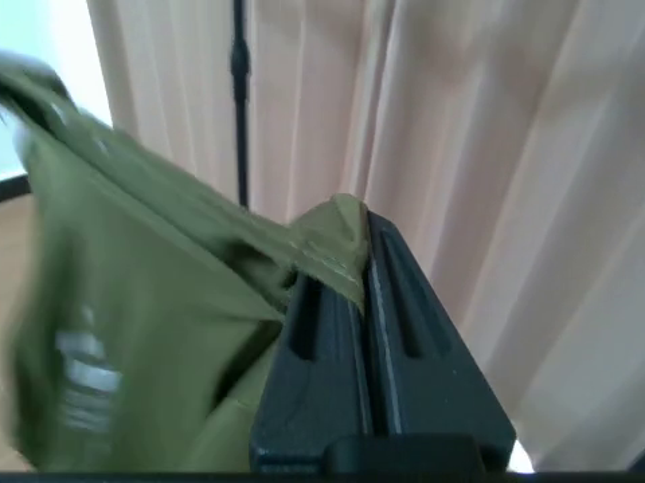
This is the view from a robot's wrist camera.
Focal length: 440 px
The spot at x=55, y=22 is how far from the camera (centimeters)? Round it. 118 cm
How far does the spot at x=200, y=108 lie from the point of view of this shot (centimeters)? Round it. 97 cm
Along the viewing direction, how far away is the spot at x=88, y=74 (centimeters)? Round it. 122 cm
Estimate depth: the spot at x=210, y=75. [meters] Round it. 0.91 m
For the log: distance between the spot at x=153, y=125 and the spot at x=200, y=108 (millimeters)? 257 mm
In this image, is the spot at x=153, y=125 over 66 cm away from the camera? yes
